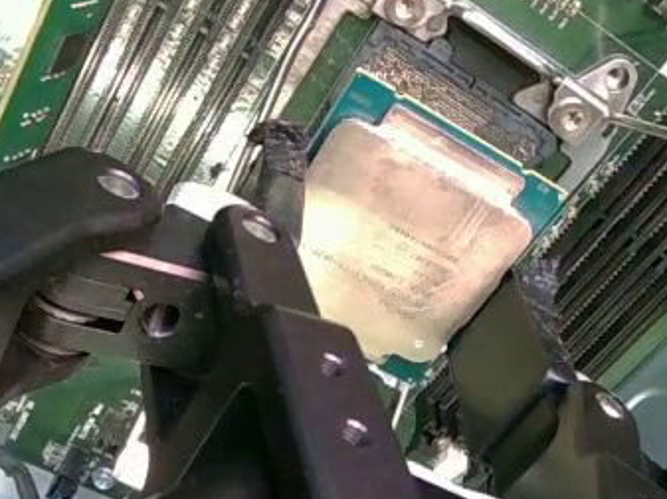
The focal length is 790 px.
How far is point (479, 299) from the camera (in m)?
0.151
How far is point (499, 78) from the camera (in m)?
0.179
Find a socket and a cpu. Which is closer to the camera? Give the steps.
Socket: at (466, 76), depth ~ 17.8 cm
Cpu: at (416, 222), depth ~ 14.2 cm
Comparison: 14.2 < 17.8
Answer: cpu
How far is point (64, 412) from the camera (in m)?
0.235
